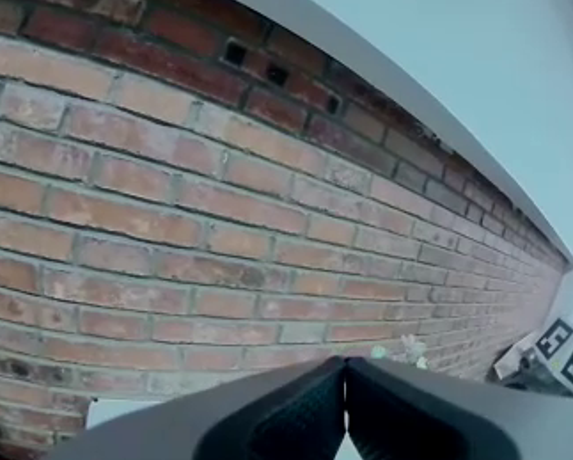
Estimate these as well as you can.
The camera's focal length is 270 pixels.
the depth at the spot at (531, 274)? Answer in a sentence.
The spot at (531, 274) has a depth from the camera of 122.0 centimeters.
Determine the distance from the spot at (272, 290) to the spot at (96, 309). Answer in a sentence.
The actual distance between the spot at (272, 290) and the spot at (96, 309) is close to 30.6 centimeters.
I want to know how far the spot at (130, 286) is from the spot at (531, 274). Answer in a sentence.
Going straight from the spot at (130, 286) to the spot at (531, 274) covers 193.1 centimeters.
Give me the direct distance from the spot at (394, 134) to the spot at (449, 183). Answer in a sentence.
Measured in 3D, the distance from the spot at (394, 134) to the spot at (449, 183) is 26.6 centimeters.
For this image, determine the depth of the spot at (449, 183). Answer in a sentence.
The distance from the camera to the spot at (449, 183) is 66.9 centimeters.
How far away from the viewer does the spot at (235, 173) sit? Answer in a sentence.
The spot at (235, 173) has a depth from the camera of 43.9 centimeters.
